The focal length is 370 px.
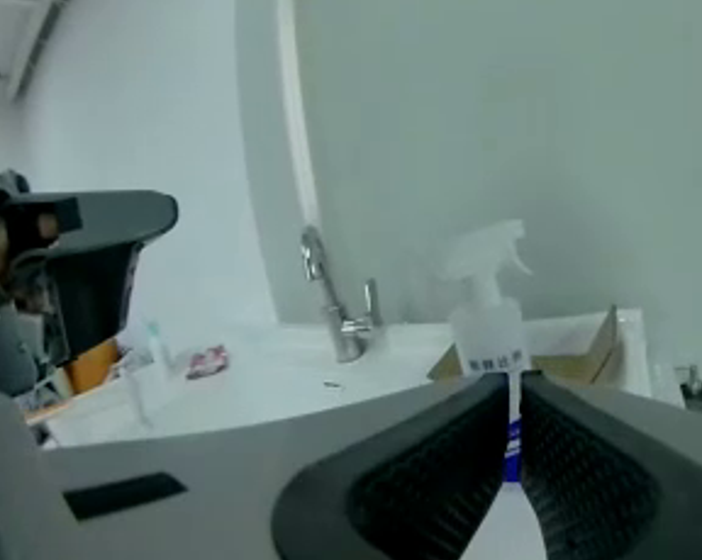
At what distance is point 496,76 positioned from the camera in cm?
61.5

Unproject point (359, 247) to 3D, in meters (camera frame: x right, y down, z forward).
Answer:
(0.020, -0.081, 0.965)

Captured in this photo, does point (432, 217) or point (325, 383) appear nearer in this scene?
point (325, 383)

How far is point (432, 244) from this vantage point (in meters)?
0.827

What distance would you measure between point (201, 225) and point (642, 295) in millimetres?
1065

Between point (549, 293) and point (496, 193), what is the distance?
24.2 centimetres

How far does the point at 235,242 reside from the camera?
0.969 meters

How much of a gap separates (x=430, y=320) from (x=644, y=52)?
0.762 m

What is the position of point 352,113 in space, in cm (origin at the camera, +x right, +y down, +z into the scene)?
(-1.7, -39.3, 86.1)

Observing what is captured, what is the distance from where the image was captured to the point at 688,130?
1.367ft

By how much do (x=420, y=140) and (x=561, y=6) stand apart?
1.365 feet

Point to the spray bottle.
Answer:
[493,281]

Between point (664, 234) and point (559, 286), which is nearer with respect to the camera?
point (664, 234)

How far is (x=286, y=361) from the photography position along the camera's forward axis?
826mm

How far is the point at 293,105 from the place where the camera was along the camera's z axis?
963 millimetres

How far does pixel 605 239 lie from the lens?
0.584 meters

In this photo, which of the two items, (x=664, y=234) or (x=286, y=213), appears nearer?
(x=664, y=234)

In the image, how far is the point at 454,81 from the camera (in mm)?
674
